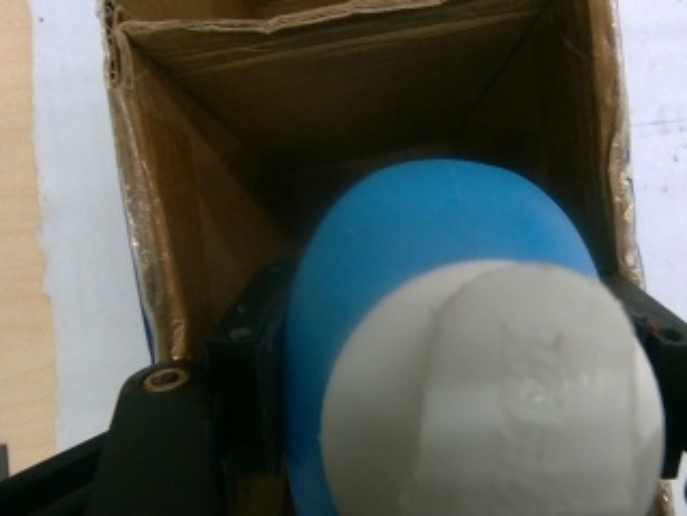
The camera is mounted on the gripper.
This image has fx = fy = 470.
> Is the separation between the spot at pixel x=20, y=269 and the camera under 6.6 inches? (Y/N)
N.
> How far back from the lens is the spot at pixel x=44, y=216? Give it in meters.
Roughly 0.279 meters.
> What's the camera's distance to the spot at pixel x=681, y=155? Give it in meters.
Roughly 0.243 meters.
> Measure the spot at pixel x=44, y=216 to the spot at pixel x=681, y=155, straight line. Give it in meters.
Roughly 0.361 meters.
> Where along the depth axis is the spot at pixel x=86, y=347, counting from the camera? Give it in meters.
Roughly 0.276 meters.
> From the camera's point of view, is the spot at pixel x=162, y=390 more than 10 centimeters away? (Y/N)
N.
